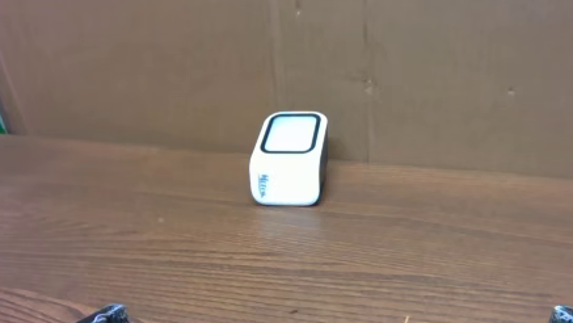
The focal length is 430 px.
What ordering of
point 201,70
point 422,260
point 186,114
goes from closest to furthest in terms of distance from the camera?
point 422,260 → point 201,70 → point 186,114

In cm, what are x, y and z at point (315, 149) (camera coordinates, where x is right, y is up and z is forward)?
(3.8, 1.6, 53.9)

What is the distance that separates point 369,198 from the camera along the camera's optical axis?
539 mm

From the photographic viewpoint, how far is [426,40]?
0.56m

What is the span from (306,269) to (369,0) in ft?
1.21

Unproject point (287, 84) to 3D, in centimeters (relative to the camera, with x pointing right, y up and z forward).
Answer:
(0.4, 11.9, 67.0)

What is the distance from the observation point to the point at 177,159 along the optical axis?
0.74 m

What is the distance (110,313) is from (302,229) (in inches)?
15.99

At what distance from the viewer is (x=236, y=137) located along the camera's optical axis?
2.469 feet

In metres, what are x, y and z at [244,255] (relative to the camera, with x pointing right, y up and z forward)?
(-0.043, -0.099, 0.454)

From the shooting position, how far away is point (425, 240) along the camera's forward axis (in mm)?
441

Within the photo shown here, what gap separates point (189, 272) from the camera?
1.439ft

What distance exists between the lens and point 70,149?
845 millimetres

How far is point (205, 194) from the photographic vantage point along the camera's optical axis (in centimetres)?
60.2

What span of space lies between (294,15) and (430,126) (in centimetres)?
25.5

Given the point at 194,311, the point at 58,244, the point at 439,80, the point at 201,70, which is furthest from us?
the point at 201,70

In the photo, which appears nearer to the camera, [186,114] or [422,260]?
[422,260]

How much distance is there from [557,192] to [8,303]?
24.35 inches

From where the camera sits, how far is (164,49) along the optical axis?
2.464ft

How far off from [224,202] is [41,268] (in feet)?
0.69

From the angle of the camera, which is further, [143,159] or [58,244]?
[143,159]

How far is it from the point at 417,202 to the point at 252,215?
0.21 metres

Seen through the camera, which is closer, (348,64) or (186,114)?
(348,64)
